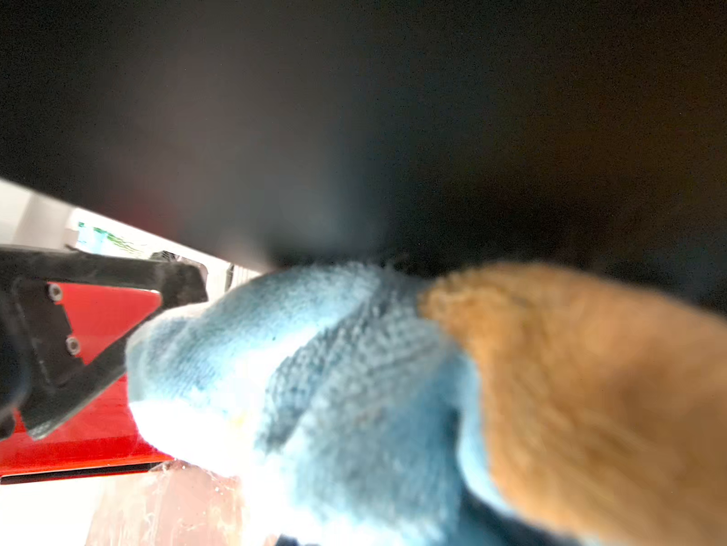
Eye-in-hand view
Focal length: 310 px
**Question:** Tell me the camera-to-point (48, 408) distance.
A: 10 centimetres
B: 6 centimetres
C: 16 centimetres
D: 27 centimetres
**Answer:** A

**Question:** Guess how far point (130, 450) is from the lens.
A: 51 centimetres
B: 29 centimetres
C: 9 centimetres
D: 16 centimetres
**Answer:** B

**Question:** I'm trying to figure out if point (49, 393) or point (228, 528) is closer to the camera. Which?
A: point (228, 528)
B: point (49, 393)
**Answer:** B

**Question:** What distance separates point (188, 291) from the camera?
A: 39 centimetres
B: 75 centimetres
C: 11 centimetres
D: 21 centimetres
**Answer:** C

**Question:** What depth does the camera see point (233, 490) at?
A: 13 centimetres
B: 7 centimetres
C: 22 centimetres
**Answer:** C

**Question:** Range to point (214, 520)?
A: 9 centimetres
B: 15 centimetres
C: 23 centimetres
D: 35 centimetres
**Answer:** C

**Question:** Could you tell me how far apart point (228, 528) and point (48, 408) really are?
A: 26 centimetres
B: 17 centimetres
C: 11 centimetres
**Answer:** B

